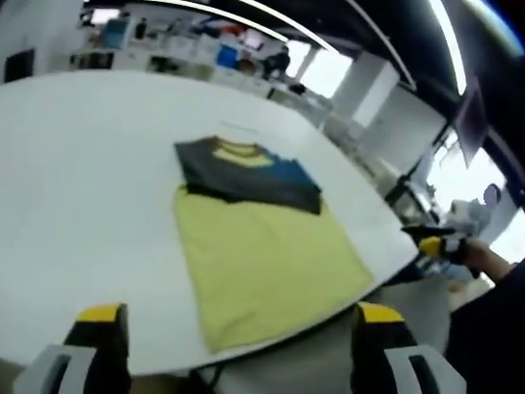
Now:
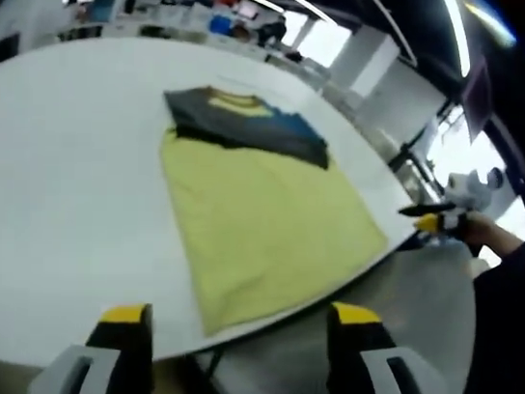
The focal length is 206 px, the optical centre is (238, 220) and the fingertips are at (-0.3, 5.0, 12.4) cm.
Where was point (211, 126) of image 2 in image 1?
[216, 181]
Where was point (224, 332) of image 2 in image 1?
[223, 352]
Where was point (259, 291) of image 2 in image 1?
[251, 324]
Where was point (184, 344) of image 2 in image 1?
[190, 359]
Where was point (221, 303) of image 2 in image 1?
[221, 331]
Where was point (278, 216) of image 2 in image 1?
[270, 264]
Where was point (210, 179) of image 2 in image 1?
[215, 233]
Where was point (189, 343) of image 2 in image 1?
[195, 359]
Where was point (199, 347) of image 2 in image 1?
[202, 363]
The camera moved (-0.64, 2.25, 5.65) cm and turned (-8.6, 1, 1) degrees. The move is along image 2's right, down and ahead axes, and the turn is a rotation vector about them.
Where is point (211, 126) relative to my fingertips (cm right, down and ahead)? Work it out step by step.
In image 1: (216, 181)
Lens distortion: too large to triangulate
Depth by eye ≈ 28.8 cm
Right of the camera ≈ -4.0 cm
Down from the camera ≈ -14.4 cm
From the fingertips = (right, down, depth) − fingertips = (-4.0, -14.4, 28.8) − (-0.3, 5.0, 12.4) = (-3.7, -19.4, 16.4) cm
Would the fingertips close on that exact spot? no
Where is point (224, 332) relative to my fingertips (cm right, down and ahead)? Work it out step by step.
In image 1: (223, 352)
Lens distortion: too large to triangulate
Depth by eye ≈ 14.9 cm
Right of the camera ≈ -1.1 cm
Down from the camera ≈ 9.1 cm
From the fingertips = (right, down, depth) − fingertips = (-1.1, 9.1, 14.9) − (-0.3, 5.0, 12.4) = (-0.8, 4.1, 2.5) cm
Would the fingertips close on that exact spot? no
